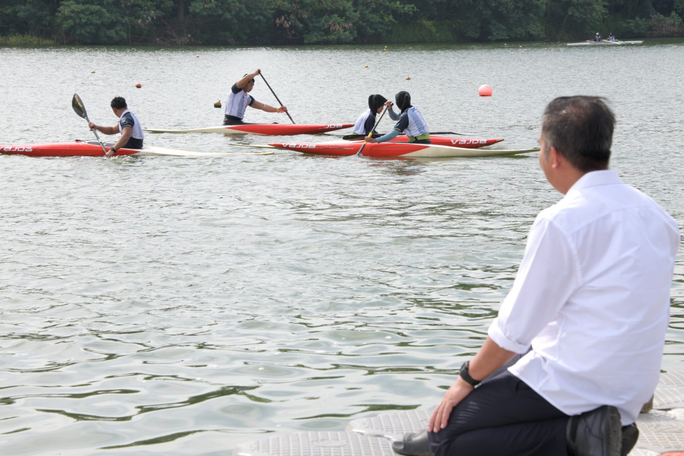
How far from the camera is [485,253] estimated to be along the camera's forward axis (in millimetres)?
8229

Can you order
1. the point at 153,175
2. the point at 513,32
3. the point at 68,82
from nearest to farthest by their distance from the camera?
1. the point at 153,175
2. the point at 68,82
3. the point at 513,32

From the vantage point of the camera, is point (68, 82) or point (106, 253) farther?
point (68, 82)

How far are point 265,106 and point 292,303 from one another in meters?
12.4

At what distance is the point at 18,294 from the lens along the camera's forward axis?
694 centimetres

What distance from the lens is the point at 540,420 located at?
331 centimetres

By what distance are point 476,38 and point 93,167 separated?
59.9 metres

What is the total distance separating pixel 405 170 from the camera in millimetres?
13723

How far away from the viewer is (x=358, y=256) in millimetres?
8187

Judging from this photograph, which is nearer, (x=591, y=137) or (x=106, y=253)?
(x=591, y=137)

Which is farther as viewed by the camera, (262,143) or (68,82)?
(68,82)

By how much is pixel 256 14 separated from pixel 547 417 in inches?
2441

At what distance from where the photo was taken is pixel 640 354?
10.3 ft

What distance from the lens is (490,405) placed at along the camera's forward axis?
3330 mm

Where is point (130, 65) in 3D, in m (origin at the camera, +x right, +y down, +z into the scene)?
(-10.06, -7.70, 41.07)

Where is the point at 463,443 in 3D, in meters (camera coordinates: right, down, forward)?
(0.47, 0.83, 3.38)

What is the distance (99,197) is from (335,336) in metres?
6.26

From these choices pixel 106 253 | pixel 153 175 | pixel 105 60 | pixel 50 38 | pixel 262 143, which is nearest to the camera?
pixel 106 253

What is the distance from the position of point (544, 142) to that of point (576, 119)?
0.18 metres

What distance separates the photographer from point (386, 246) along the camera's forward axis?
858cm

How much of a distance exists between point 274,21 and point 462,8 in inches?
631

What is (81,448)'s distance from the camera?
432 centimetres

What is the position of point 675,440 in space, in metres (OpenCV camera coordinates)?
(1.43, 0.91, 3.75)
